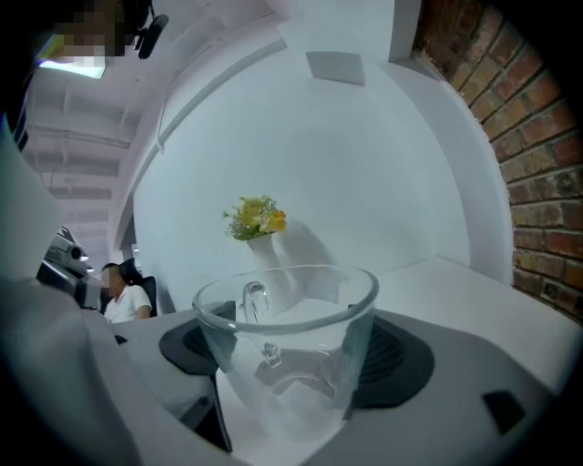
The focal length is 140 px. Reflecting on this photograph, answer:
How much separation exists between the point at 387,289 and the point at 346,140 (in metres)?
0.487

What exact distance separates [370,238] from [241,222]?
393mm

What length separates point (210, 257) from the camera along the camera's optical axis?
2.081 feet

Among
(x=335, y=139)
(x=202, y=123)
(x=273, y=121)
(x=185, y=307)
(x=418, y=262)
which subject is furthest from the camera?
(x=185, y=307)

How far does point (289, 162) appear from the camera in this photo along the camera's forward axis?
1.575ft

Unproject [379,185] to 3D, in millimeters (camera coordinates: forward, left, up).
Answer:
(386, -282, 156)

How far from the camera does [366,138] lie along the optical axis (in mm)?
384

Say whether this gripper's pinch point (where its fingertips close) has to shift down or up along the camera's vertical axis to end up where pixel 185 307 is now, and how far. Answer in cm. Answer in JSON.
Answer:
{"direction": "down", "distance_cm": 47.0}

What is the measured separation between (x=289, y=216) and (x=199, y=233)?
0.509m

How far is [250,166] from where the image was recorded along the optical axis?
1.753 feet

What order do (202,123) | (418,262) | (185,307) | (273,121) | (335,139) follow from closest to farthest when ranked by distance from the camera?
(418,262) → (335,139) → (273,121) → (202,123) → (185,307)

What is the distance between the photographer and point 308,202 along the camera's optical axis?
1.531ft

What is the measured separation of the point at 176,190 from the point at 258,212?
79.0 cm

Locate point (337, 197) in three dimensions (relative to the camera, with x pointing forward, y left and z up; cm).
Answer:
(43.4, -15.1, 12.1)

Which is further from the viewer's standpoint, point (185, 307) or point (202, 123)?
point (185, 307)

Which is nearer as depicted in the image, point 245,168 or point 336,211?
point 336,211

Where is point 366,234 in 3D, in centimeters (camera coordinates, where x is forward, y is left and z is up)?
(41.0, -24.0, -0.3)

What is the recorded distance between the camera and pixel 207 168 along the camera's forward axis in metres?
0.620

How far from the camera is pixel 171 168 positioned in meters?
0.751

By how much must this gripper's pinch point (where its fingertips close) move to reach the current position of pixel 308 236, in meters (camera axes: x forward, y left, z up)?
(0.367, -0.064, 0.044)

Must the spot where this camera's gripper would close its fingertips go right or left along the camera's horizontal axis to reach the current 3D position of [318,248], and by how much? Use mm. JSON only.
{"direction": "right", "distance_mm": 98}

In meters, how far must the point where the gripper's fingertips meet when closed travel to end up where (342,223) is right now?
0.380

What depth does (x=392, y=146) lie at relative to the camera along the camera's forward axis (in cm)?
35.6

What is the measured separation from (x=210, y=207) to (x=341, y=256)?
0.623 meters

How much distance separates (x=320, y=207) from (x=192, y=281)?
0.833 meters

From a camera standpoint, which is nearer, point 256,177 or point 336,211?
point 336,211

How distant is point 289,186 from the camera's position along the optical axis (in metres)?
0.485
